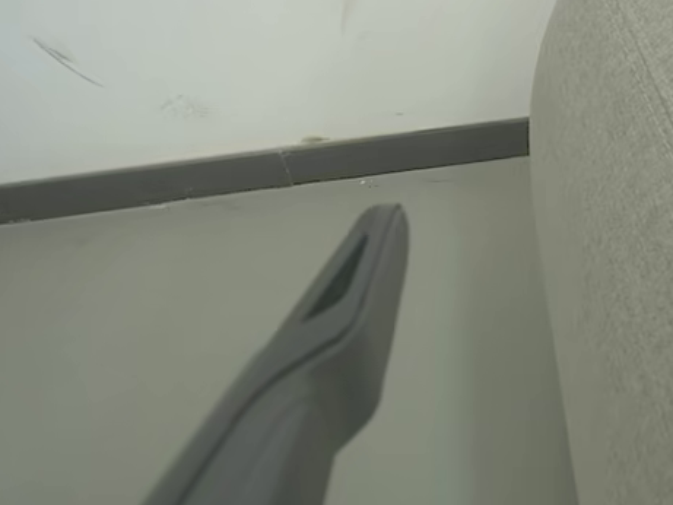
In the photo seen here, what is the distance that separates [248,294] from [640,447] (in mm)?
540

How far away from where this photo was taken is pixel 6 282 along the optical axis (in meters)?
0.80

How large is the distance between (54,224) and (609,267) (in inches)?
28.96

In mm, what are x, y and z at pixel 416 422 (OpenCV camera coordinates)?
(62, 130, 557)

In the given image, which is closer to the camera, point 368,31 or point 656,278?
point 656,278

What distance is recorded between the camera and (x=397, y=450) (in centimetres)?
54.4

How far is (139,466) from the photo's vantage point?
0.59m

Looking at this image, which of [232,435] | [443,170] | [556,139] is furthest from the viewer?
[443,170]

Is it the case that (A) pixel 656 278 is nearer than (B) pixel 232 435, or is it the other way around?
(B) pixel 232 435

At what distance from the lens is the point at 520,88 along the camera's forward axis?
694 mm

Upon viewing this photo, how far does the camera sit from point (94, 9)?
70.1 cm

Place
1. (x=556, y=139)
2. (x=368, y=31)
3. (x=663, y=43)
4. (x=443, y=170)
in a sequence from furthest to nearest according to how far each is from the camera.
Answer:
(x=443, y=170)
(x=368, y=31)
(x=556, y=139)
(x=663, y=43)

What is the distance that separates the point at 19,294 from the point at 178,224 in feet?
0.52

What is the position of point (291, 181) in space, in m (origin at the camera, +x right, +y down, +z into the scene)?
(-0.044, -0.077, 0.803)

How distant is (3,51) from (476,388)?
529 mm

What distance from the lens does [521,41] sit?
66.2cm

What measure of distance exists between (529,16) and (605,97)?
1.392 feet

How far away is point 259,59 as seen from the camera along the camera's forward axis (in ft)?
2.34

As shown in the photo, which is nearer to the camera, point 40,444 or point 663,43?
point 663,43

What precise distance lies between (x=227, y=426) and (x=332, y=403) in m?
0.01

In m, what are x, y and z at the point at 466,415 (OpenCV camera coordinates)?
(0.099, 0.124, 0.549)

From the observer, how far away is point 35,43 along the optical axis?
0.73m

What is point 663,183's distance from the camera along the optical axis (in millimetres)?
204
